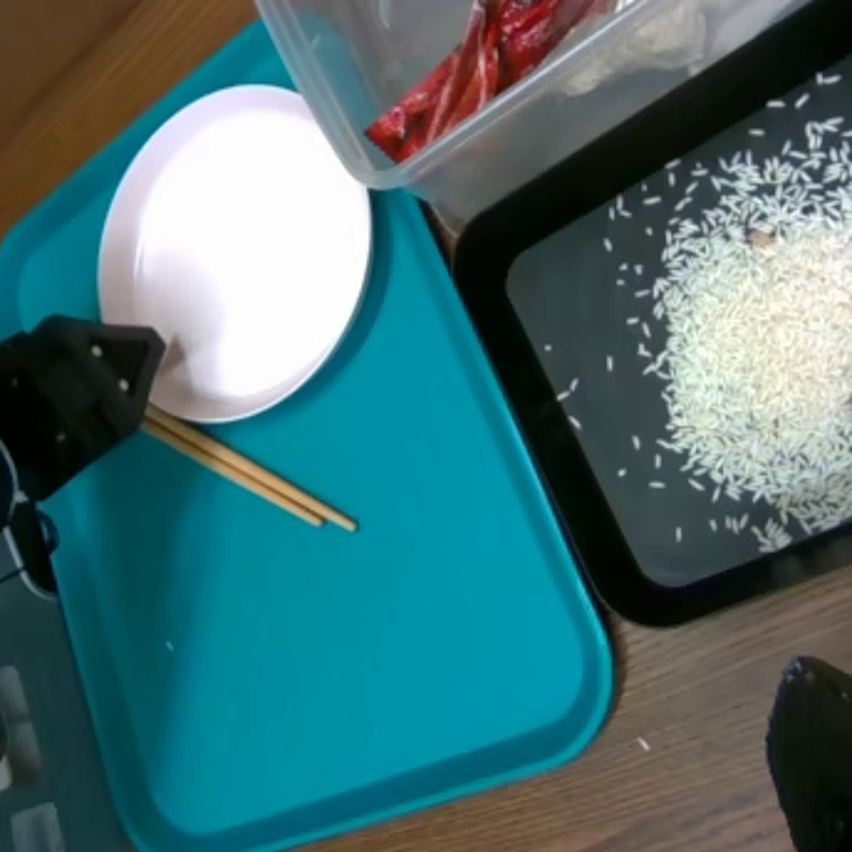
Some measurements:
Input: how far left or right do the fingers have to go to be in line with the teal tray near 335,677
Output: 25 millimetres to the left, roughly.
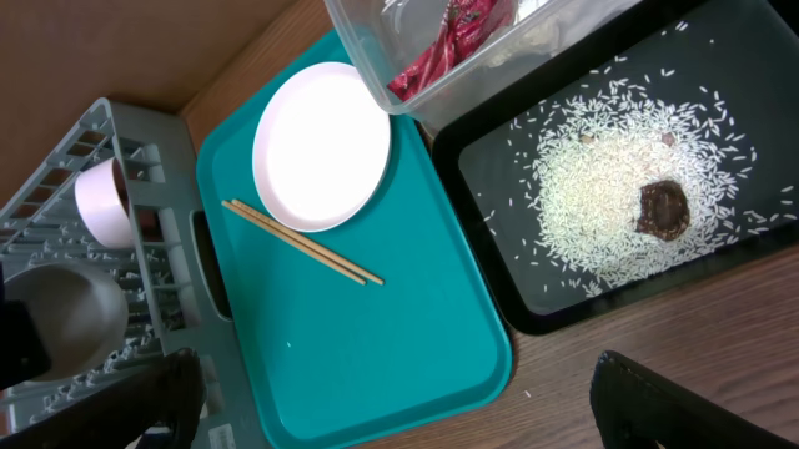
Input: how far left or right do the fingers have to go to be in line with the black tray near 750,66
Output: 247 millimetres to the right, roughly.
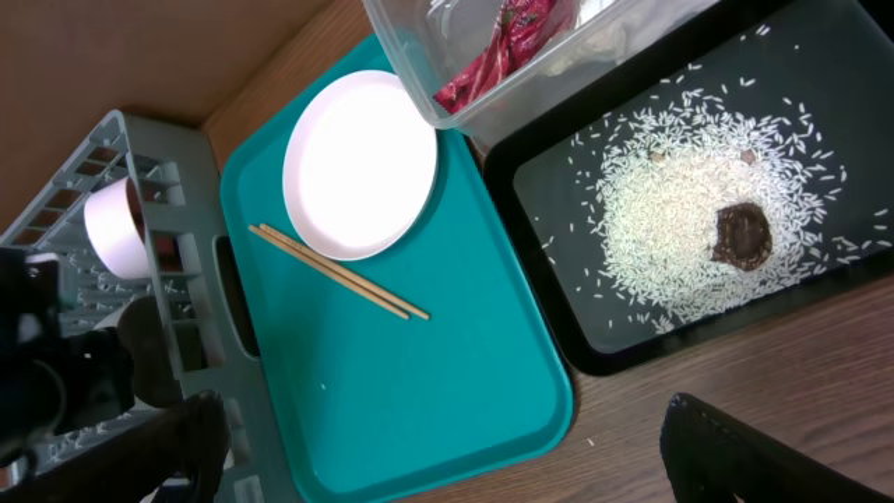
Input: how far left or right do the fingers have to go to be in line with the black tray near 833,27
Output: 245 millimetres to the right, roughly.
